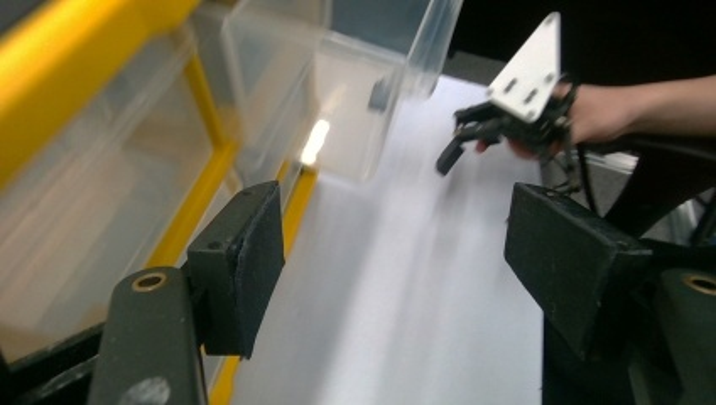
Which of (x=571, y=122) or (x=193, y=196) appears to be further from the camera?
(x=571, y=122)

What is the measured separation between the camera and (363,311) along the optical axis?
375mm

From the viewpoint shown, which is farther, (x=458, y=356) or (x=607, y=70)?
(x=607, y=70)

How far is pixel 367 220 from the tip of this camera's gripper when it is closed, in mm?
316

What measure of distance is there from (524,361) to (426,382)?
103 millimetres

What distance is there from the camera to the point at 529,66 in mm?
318

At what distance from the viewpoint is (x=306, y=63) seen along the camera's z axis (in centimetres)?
14.0

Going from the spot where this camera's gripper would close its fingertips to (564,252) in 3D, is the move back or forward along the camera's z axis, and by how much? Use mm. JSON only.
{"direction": "back", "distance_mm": 29}

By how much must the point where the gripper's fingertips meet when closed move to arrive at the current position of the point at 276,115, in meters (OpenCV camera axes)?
(-0.048, -0.042, 0.057)

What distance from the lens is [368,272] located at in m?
0.396

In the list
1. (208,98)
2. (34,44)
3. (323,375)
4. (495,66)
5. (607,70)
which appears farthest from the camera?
(495,66)

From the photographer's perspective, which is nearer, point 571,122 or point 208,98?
point 208,98

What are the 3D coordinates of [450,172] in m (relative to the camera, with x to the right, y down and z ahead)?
(0.117, -0.038, 0.469)

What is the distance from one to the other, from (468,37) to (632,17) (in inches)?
19.31

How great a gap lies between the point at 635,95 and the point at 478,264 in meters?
0.239

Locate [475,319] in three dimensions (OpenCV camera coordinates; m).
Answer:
(0.121, 0.121, 0.379)

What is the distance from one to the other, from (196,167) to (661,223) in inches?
62.15

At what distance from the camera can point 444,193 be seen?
45.4 cm

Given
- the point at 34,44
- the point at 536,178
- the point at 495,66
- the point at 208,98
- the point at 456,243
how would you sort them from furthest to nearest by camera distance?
the point at 495,66 → the point at 536,178 → the point at 456,243 → the point at 208,98 → the point at 34,44

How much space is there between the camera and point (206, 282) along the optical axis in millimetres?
71

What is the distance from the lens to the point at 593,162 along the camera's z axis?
1381 millimetres

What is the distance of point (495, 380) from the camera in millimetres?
351

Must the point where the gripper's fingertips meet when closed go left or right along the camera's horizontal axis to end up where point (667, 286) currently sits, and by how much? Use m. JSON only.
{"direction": "right", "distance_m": 0.045}

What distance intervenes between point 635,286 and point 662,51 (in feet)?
4.984

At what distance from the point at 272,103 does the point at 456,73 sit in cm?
140.5

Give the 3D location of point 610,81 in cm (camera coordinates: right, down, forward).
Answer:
(89.5, -43.0, 129.0)

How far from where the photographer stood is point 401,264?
40.4 centimetres
